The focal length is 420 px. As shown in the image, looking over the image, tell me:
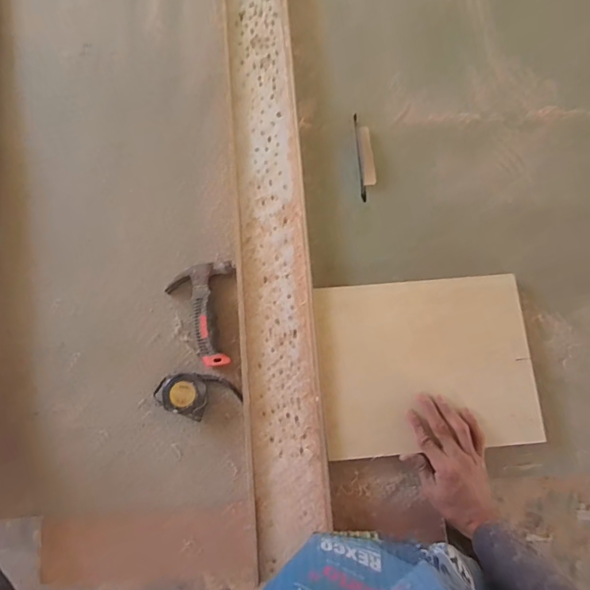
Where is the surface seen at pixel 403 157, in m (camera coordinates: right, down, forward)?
(0.177, -0.226, 0.701)

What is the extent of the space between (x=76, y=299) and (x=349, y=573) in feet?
1.721

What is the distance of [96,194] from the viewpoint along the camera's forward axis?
67.0 cm

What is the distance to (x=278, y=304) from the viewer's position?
0.632 meters

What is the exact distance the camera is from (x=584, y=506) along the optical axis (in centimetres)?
130.0

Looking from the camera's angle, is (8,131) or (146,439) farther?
(8,131)

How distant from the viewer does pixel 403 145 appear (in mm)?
704

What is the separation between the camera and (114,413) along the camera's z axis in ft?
1.974

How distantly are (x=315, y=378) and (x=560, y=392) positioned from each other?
0.362 metres

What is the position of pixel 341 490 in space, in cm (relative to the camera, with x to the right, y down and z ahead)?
(6.5, 27.6, 59.2)

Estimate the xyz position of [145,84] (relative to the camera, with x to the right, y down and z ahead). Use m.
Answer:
(-0.257, -0.361, 0.711)

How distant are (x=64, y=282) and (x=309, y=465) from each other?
46.2cm

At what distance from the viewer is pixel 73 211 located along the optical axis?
26.06 inches

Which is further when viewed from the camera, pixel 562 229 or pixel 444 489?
pixel 562 229

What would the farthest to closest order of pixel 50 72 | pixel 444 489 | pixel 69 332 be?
pixel 50 72, pixel 69 332, pixel 444 489

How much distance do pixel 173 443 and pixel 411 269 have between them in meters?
0.448

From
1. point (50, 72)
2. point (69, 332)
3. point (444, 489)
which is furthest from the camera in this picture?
point (50, 72)

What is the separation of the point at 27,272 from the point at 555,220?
0.837 metres

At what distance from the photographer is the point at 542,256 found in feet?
2.244

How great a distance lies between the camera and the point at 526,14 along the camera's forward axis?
77.2cm

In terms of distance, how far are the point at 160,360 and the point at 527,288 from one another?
580 millimetres

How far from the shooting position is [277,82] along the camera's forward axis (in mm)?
701
